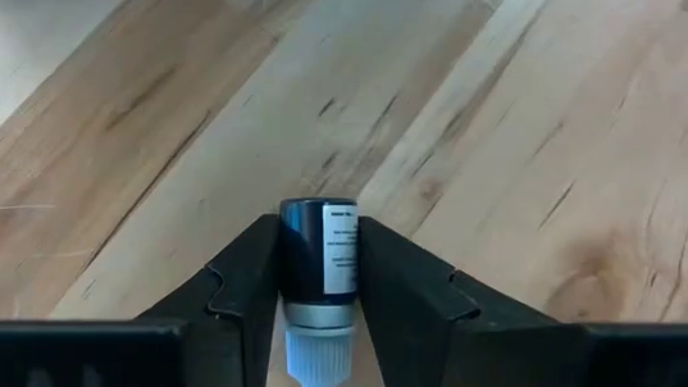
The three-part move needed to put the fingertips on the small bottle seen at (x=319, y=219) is 0.2 cm left, 1.4 cm up and 1.7 cm back.
